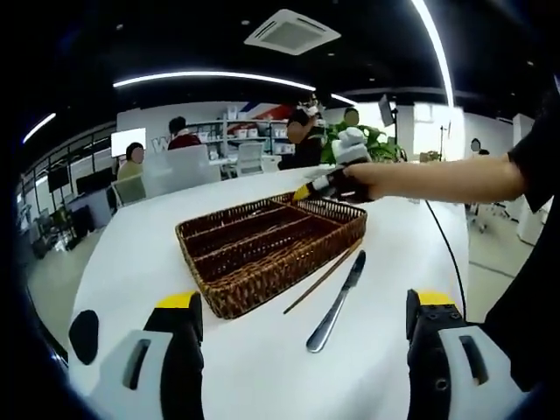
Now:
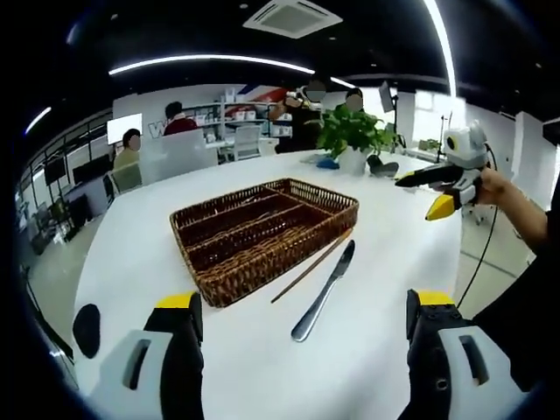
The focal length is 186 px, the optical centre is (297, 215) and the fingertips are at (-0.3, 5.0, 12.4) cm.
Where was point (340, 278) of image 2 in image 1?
[353, 288]
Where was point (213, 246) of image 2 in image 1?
[221, 257]
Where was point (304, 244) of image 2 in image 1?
[315, 254]
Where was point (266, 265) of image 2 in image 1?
[277, 275]
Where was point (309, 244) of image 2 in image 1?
[320, 254]
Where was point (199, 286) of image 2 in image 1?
[207, 296]
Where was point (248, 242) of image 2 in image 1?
[257, 254]
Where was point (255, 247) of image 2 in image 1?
[264, 258]
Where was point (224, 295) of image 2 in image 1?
[234, 306]
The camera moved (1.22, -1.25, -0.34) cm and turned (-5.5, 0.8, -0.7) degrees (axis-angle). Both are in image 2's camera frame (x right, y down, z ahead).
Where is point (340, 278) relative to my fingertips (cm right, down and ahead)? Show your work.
Same point in image 1: (353, 288)
Lens distortion: too large to triangulate
Depth by eye ≈ 25.8 cm
Right of the camera ≈ 6.3 cm
Down from the camera ≈ 9.3 cm
From the fingertips = (right, down, depth) − fingertips = (6.3, 9.3, 25.8) − (-0.3, 5.0, 12.4) = (6.6, 4.3, 13.4) cm
Between the fingers? no
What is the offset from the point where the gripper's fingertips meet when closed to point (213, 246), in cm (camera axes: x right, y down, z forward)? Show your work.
Same point in image 1: (221, 257)
Lens distortion: small
With the camera's turn undone = (221, 257) rotated by (5.5, -0.8, 0.7) degrees = (219, 238)
Disparity in y = 238 − 246 = -8 px, too small to triangulate
Depth by eye ≈ 26.3 cm
Right of the camera ≈ -13.1 cm
Down from the camera ≈ 4.8 cm
From the fingertips = (right, down, depth) − fingertips = (-13.1, 4.8, 26.3) − (-0.3, 5.0, 12.4) = (-12.8, -0.2, 13.9) cm
Between the fingers? no
